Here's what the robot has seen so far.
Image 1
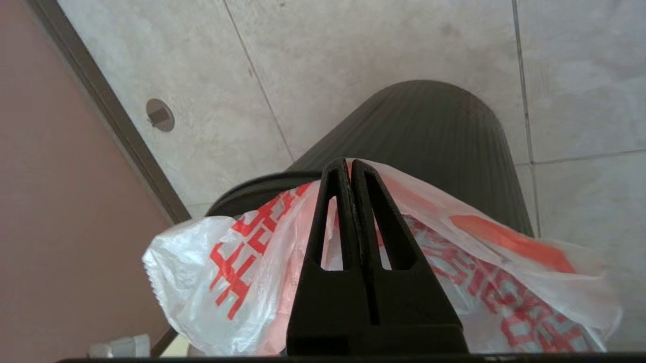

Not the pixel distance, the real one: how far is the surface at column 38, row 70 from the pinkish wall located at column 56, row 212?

Approx. 217 millimeters.

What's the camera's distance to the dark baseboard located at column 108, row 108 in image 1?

Approx. 567 millimeters.

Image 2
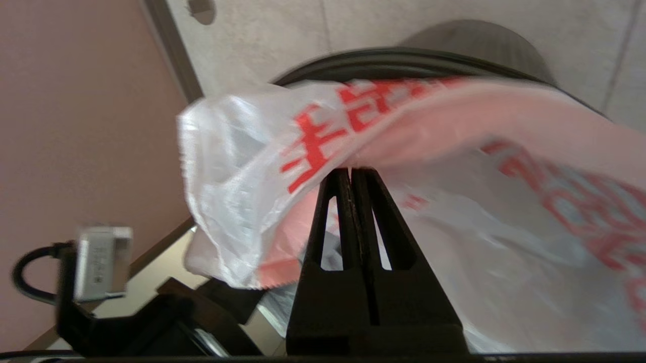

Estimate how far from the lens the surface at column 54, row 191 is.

Approx. 459 millimeters.

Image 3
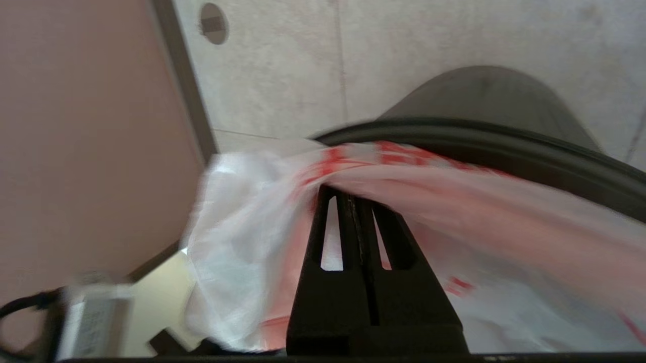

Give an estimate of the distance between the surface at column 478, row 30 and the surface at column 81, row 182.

Approx. 547 millimeters.

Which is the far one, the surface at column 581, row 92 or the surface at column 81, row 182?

The surface at column 81, row 182.

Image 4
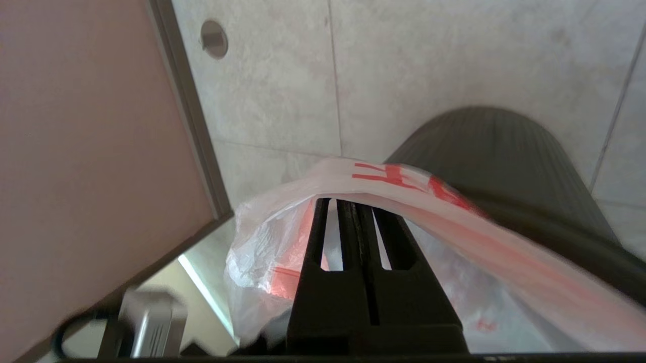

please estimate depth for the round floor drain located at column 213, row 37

Approx. 531 millimeters.

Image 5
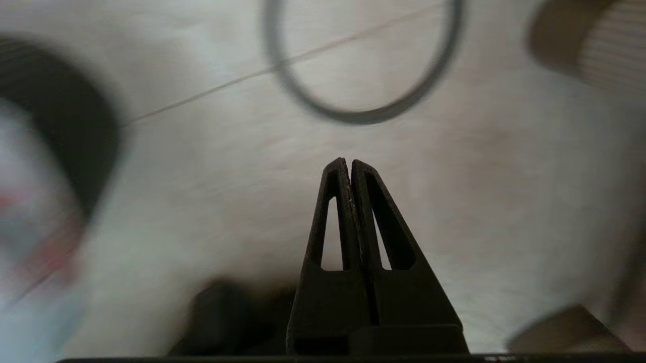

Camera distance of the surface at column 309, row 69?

Approx. 423 millimeters.

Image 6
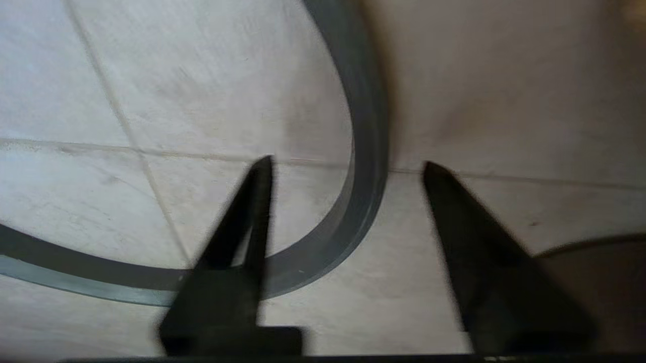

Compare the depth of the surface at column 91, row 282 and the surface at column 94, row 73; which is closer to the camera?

The surface at column 94, row 73.

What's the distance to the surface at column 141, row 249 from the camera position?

Approx. 192 millimeters.

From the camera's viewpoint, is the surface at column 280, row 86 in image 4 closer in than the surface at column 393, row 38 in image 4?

Nope.

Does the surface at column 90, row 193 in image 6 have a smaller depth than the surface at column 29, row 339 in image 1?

Yep.

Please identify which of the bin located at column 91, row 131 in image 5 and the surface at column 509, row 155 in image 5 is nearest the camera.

The bin located at column 91, row 131 in image 5.

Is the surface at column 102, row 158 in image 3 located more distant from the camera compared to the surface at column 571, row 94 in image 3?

Yep.

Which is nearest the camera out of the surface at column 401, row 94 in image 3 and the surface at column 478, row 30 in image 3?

The surface at column 478, row 30 in image 3.

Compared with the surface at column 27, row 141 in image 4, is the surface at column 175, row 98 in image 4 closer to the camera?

Nope.

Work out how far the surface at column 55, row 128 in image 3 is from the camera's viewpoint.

Approx. 430 millimeters.

